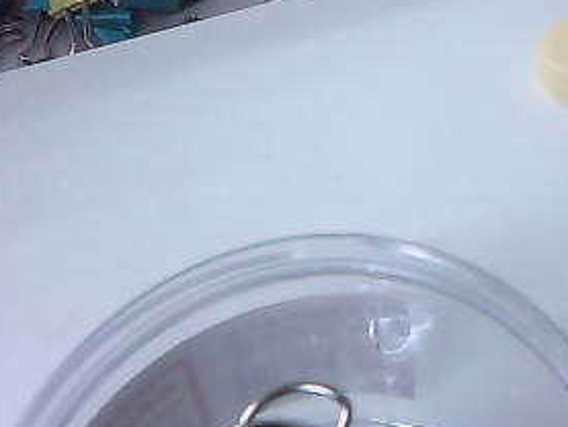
The depth at the counter at (339,144) is 29.4 cm.
Comparing pixel (394,3) with pixel (80,321), the object at greater depth is pixel (394,3).
The 3D distance between the counter at (339,144) and pixel (134,341) comes to 12.7 cm.
Seen from the camera, of pixel (29,183) and pixel (134,341) the further one is pixel (29,183).
From the lens, pixel (19,103) is about 32.7 cm away.
A string stretched from pixel (29,183) to pixel (394,3) would measure 14.4 cm.
